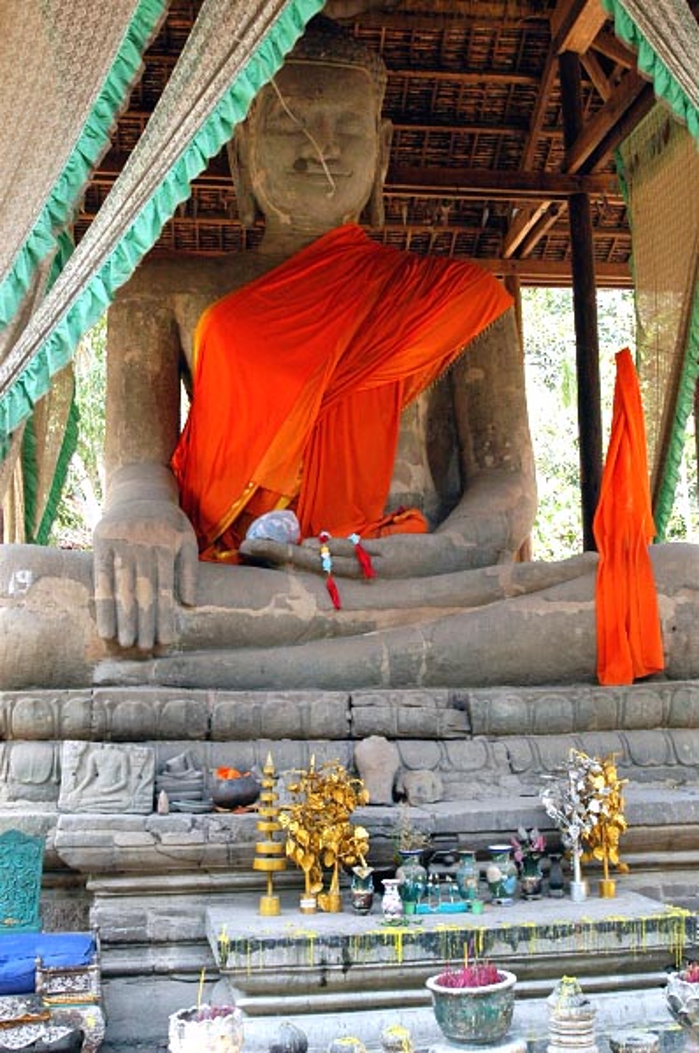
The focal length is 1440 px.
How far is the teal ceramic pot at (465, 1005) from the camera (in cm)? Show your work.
Edges: (426, 986), (515, 986)
Real span: about 19.3 cm
Apparent span = 515 - 426 = 89 px
Depth = focal length * real span / apparent span = 1440 * 19.3 / 89 = 312.3 cm
